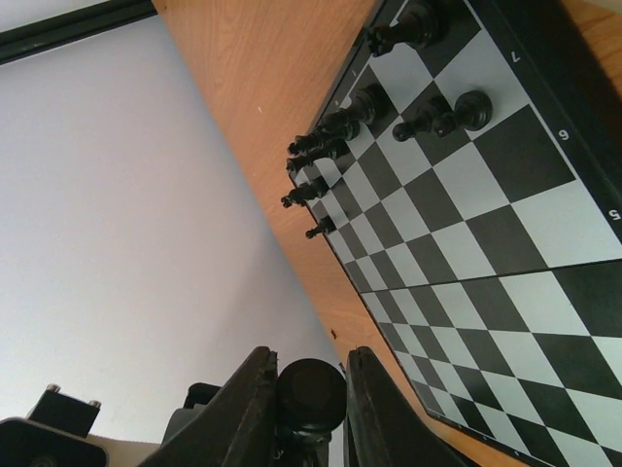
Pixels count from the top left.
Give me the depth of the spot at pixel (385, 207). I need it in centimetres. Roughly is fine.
25 centimetres, roughly.
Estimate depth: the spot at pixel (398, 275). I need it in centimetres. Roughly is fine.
I'd estimate 28 centimetres.
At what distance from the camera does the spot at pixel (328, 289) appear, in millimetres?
526 millimetres or so.
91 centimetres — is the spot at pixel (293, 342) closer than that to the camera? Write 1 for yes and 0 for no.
1
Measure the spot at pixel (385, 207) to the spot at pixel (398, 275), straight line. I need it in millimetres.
~60 millimetres
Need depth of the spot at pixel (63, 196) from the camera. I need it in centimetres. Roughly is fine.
Close to 60 centimetres.
